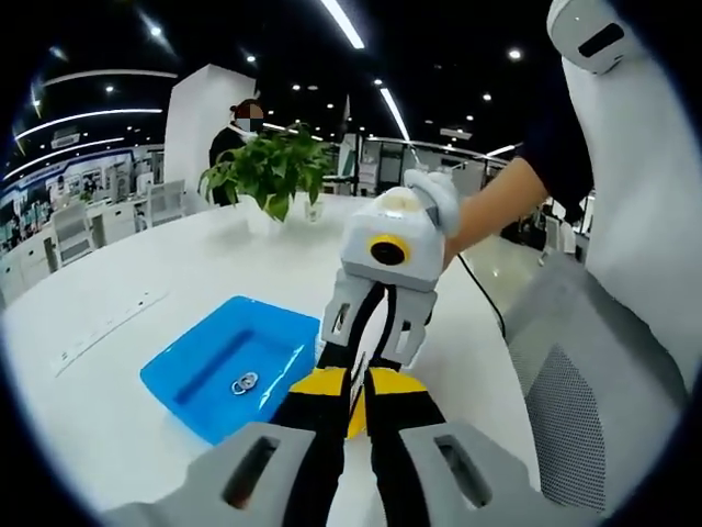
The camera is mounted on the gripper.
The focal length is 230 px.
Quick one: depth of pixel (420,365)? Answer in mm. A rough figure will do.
Approximately 254mm

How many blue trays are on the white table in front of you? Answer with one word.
One

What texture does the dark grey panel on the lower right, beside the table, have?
It has a fine mesh texture with many tiny holes.

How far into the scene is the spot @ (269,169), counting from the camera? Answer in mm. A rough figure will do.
Approximately 535mm

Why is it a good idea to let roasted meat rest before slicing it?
Resting lets the juices settle back into the meat, so it stays moister when cut.

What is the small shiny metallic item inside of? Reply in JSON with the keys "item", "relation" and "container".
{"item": "small shiny metallic item", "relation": "in", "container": "blue tray"}

